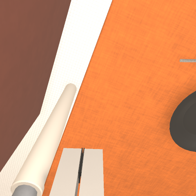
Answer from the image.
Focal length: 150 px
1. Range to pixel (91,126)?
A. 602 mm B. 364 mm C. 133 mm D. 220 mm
B. 364 mm
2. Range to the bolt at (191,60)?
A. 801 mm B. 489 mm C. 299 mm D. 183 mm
C. 299 mm
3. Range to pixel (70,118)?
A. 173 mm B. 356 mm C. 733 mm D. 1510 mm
B. 356 mm
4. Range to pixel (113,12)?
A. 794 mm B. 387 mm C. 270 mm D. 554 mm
C. 270 mm
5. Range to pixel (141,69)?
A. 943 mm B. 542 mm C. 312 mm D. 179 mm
C. 312 mm
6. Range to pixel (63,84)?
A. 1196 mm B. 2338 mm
A. 1196 mm
